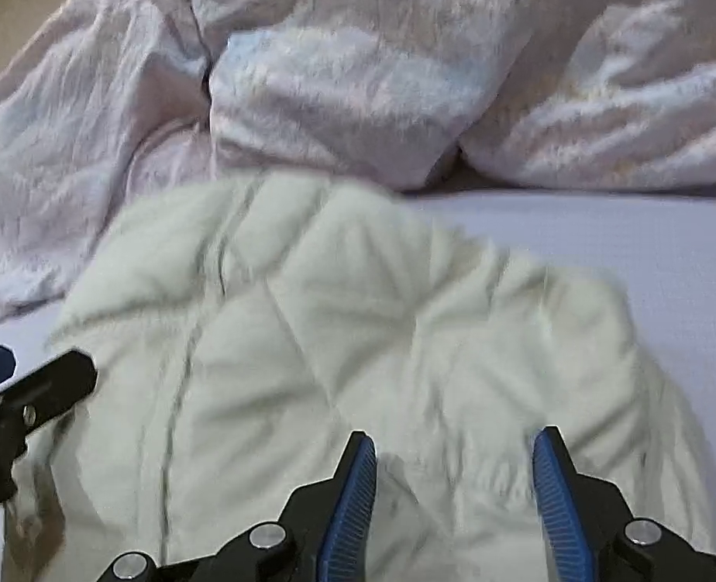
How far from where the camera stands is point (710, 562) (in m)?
0.055

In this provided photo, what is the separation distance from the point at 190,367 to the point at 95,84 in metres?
0.407

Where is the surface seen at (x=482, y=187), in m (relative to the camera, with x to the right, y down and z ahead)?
(0.092, -0.079, 0.347)

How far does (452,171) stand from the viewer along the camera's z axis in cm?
36.4

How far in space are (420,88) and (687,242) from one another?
20.2cm

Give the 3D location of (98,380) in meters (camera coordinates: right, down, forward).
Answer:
(-0.097, 0.030, 0.155)

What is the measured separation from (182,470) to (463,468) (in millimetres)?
78

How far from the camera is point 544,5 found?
23.3 cm

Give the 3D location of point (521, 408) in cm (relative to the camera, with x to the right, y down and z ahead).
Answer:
(4.3, 3.1, 12.0)

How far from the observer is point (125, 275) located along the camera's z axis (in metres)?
0.179

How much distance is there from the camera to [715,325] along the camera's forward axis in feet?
0.673

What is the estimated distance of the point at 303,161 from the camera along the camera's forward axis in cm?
35.0

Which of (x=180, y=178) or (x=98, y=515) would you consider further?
(x=180, y=178)

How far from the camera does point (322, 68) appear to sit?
31.6cm

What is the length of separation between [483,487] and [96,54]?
49.9 centimetres

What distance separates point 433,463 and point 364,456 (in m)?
0.022

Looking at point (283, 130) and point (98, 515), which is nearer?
point (98, 515)

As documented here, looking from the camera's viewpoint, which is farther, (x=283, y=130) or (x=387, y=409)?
(x=283, y=130)

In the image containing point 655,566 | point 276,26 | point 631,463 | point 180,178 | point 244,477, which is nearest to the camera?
point 655,566

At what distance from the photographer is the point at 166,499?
0.394ft

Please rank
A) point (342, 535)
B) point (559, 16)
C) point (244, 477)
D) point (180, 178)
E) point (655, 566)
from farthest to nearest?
point (180, 178) > point (559, 16) > point (244, 477) > point (342, 535) > point (655, 566)

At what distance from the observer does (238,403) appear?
13.3 centimetres

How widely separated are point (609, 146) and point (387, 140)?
0.149 meters
